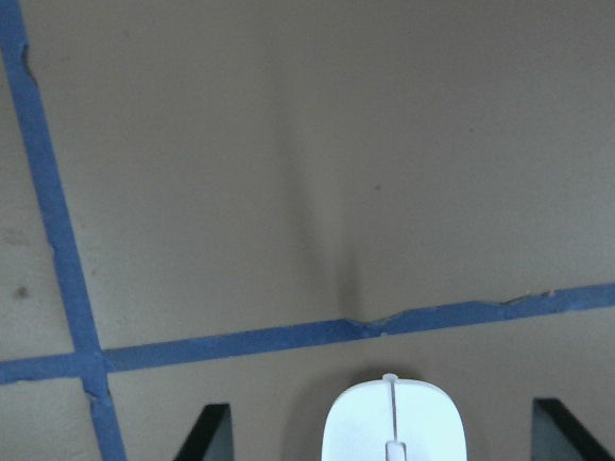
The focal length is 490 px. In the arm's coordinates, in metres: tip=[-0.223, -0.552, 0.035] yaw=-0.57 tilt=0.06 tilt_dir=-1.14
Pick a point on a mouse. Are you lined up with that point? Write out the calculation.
Mouse: at (393, 437)
Where the gripper would land: (366, 359)
Gap right in the image: about 0.008 m
Gap up in the image: about -0.023 m
Image right, in the arm's axes = (cos(yaw), sin(yaw)) = (cos(-0.57), sin(-0.57)) = (0.842, -0.540)
Image up, in the arm's axes = (-sin(yaw), cos(yaw)) = (0.540, 0.842)
Move = gap right * image right + gap up * image up = 0.008 * (0.842, -0.540) + (-0.023) * (0.540, 0.842) = (-0.006, -0.024) m
New position = tip + move = (-0.223, -0.552) + (-0.006, -0.024) = (-0.229, -0.576) m
Distance to move = sqrt((-0.006)^2 + (-0.024)^2) = 0.025 m
Lined up (within 0.02 m)? 0.025 >= 0.02, so no
